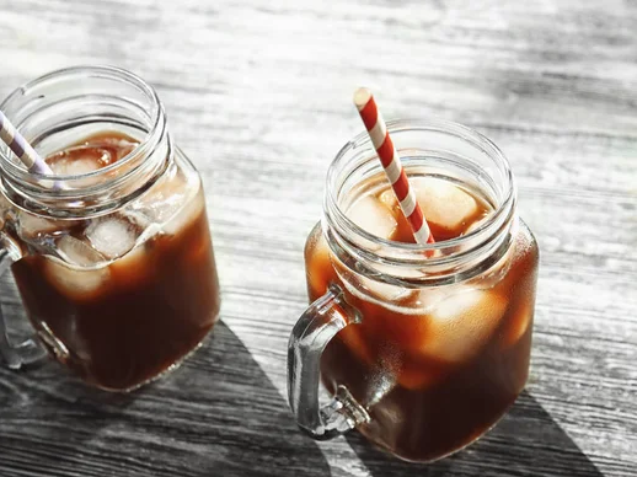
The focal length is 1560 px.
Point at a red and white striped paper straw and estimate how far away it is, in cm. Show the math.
Pixel: (392, 165)
Endpoints: (358, 89), (427, 244)
Size in the image = sqrt((427 - 358)^2 + (244 - 89)^2) = 170 px
True size: about 5.8 cm
Depth = focal length * true size / size in the image = 1560 * 5.8 / 170 = 53.2 cm
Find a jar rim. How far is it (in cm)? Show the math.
Pixel: (421, 126)
Endpoints: (325, 189), (512, 175)
Size in the image = sqrt((512 - 325)^2 + (189 - 175)^2) = 188 px
True size: about 7.0 cm
Depth = focal length * true size / size in the image = 1560 * 7.0 / 188 = 58.1 cm
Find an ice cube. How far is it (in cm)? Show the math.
Pixel: (461, 325)
Endpoints: (419, 353), (501, 295)
Size in the image = sqrt((501 - 419)^2 + (353 - 295)^2) = 100 px
True size: about 3.7 cm
Depth = focal length * true size / size in the image = 1560 * 3.7 / 100 = 57.7 cm
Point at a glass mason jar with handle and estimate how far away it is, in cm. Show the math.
Pixel: (416, 298)
Endpoints: (389, 450), (448, 123)
Size in the image = sqrt((448 - 389)^2 + (450 - 123)^2) = 332 px
True size: about 12.5 cm
Depth = focal length * true size / size in the image = 1560 * 12.5 / 332 = 58.7 cm
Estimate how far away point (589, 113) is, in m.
0.746
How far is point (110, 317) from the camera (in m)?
0.629
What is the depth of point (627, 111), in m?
0.745
